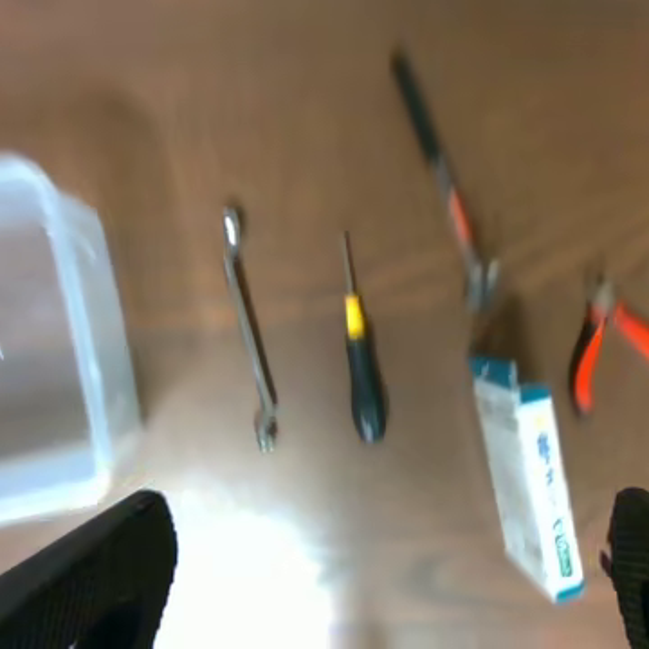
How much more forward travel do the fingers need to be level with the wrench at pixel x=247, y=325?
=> 29.2 centimeters
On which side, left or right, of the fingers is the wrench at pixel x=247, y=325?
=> left
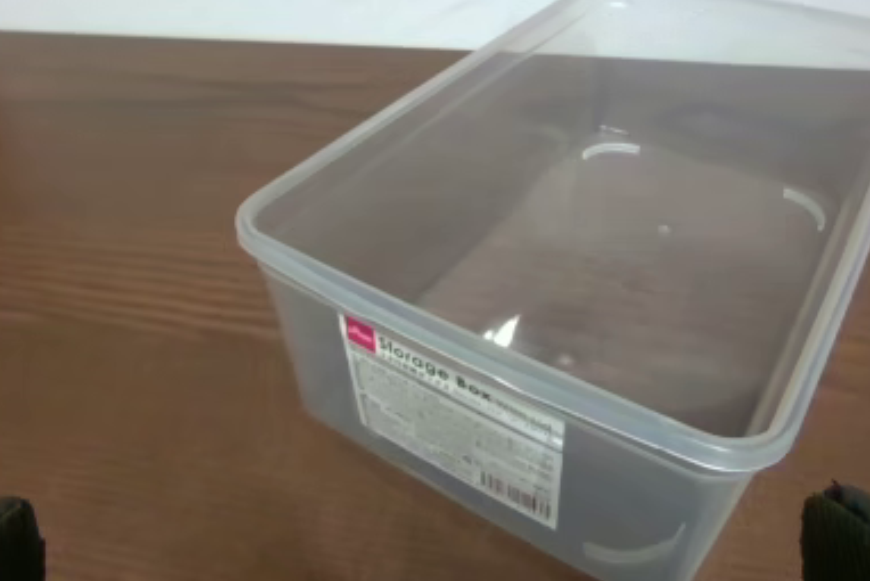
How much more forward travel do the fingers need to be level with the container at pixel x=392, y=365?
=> 12.1 centimeters
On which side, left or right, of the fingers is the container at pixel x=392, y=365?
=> left
